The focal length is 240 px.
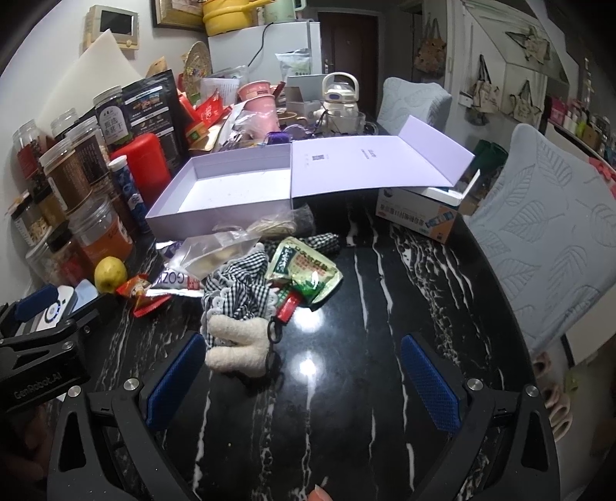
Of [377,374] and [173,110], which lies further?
[173,110]

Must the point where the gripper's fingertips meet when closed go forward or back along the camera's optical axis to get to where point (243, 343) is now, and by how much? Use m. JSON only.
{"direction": "forward", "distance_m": 0.046}

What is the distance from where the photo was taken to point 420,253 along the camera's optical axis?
294mm

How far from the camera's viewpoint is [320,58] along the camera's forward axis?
763mm

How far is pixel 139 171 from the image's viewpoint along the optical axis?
31.5 centimetres

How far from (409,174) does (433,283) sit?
0.506 ft

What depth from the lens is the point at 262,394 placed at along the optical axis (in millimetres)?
188

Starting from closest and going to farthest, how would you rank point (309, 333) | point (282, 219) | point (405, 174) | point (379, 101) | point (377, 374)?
point (377, 374), point (309, 333), point (282, 219), point (405, 174), point (379, 101)

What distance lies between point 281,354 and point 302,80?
72.0 centimetres

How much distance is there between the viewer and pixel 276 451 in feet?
0.496

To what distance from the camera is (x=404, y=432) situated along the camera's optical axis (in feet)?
0.504

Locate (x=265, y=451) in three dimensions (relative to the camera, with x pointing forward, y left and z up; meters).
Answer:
(0.151, 0.031, -0.159)

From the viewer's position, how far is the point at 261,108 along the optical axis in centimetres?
47.0

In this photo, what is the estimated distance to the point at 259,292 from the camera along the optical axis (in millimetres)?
214

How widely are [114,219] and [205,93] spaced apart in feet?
1.665

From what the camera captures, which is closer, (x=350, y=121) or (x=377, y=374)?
(x=377, y=374)

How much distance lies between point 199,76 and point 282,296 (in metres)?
0.805

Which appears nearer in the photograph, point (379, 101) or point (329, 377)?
point (329, 377)

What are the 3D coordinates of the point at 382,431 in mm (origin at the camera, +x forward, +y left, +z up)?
(158, -68, -144)

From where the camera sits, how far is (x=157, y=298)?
9.62 inches

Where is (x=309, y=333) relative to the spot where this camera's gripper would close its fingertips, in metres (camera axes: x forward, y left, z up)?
(0.100, -0.005, -0.034)

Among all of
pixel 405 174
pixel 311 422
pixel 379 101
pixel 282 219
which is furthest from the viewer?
pixel 379 101

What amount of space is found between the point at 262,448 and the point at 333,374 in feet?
0.309

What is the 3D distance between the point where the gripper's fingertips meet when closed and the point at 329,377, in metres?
0.099

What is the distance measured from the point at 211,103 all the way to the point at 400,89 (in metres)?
0.664

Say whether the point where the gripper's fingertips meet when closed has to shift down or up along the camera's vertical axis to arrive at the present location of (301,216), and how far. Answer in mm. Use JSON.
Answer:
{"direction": "up", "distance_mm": 89}

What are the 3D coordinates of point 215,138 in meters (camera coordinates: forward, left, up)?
(0.464, 0.202, 0.284)
